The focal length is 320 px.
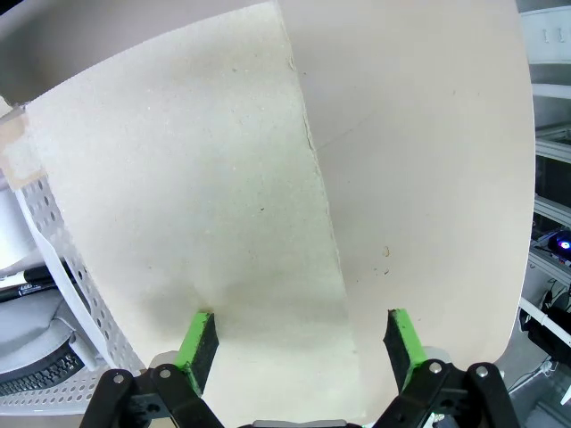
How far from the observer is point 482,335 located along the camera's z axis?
0.374 metres

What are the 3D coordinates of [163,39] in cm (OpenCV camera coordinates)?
(-4.4, -6.3, 9.5)

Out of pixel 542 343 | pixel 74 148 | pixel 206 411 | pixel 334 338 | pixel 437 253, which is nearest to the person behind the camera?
pixel 206 411

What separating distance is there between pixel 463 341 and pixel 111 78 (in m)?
0.450

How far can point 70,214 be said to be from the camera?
11.6 cm

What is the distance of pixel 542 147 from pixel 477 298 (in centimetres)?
114.5

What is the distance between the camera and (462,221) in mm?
296

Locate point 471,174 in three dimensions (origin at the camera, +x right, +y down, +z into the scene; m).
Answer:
(0.177, -0.046, 0.279)

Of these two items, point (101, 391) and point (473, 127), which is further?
point (473, 127)

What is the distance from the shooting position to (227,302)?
14.7 centimetres

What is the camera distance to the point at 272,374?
0.165m

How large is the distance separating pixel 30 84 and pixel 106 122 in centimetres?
17.5

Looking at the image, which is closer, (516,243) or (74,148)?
(74,148)

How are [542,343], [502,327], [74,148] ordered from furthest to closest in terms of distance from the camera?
1. [542,343]
2. [502,327]
3. [74,148]

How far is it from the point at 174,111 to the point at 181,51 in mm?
22

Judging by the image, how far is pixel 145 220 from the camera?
0.397ft

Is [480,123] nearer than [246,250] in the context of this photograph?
No

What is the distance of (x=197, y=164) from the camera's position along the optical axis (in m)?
0.114

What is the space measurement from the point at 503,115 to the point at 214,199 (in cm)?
30.0

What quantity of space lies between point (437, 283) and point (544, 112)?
1.525 m

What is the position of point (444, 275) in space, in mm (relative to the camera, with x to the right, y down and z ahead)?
(165, 57, 315)

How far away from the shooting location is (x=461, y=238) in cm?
30.3

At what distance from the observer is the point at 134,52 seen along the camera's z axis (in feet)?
0.311
